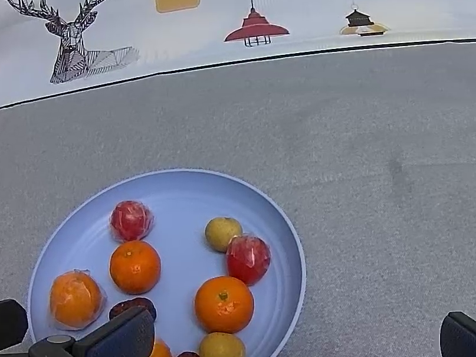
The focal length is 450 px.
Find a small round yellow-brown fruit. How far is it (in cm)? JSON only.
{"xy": [221, 350], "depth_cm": 25.8}
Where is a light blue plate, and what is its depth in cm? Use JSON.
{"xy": [182, 200], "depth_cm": 34.8}
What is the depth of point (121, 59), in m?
0.513
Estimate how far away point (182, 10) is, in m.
0.537
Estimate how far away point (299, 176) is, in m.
0.372
